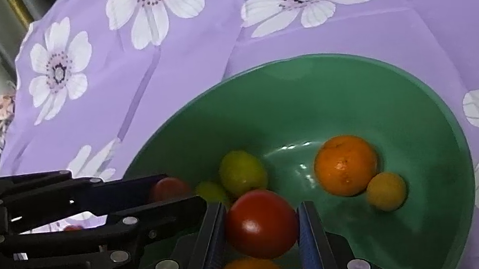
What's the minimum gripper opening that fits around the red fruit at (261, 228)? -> Around 2.7 centimeters, I'd say.
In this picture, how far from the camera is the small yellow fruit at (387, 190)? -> Around 17.7 centimeters.
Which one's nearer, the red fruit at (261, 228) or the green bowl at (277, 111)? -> Should be the red fruit.
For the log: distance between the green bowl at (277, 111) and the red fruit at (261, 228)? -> Best guess: 14.2 centimeters.
